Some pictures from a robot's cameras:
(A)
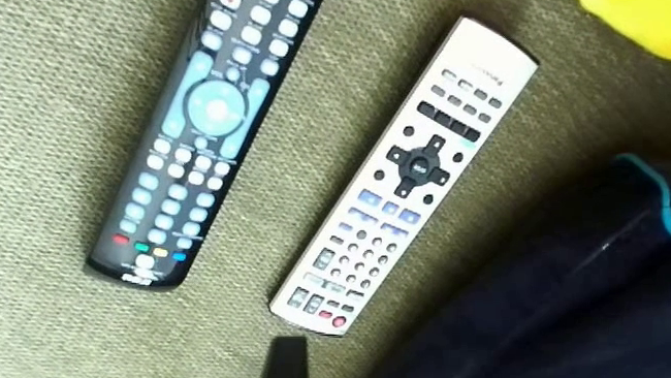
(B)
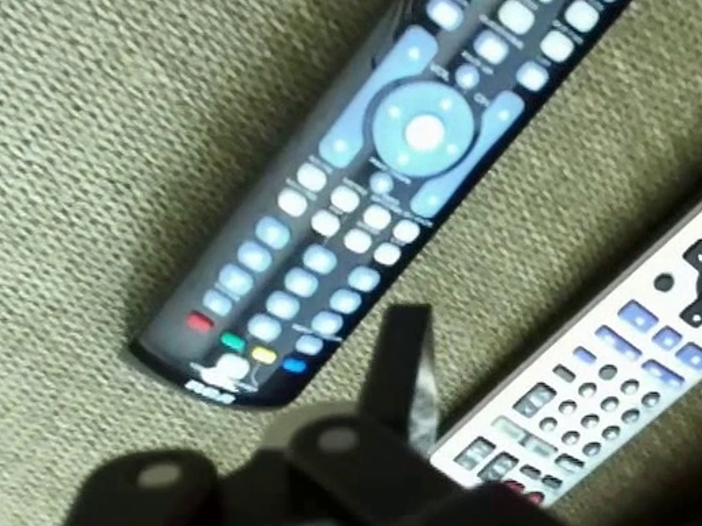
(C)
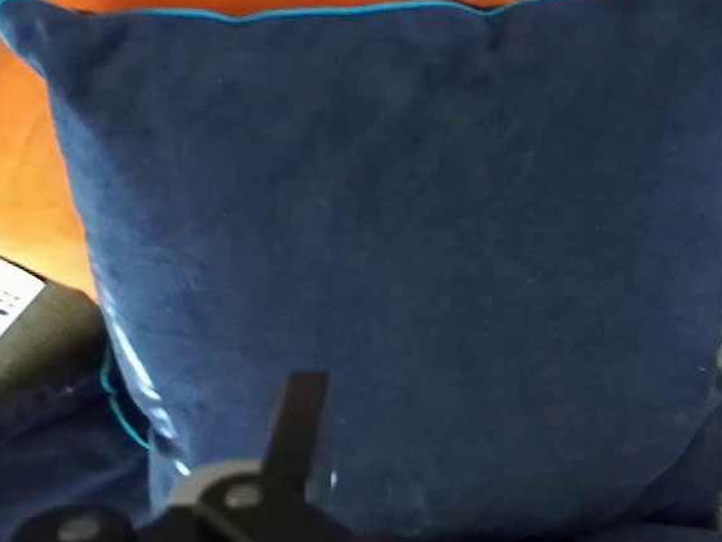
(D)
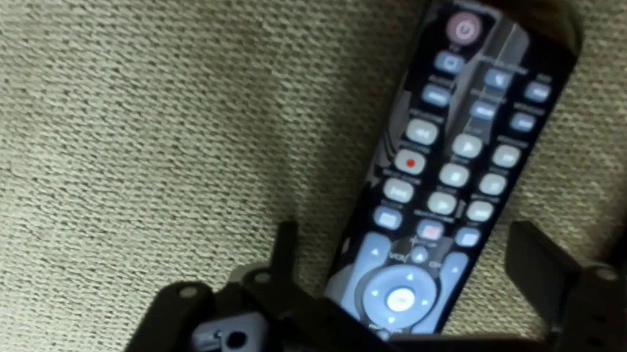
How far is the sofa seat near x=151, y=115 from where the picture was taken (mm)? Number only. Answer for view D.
147
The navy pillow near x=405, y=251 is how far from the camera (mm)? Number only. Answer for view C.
478
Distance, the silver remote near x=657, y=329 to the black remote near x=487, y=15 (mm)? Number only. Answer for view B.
119
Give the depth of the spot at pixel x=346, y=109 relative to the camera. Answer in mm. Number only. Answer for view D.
145
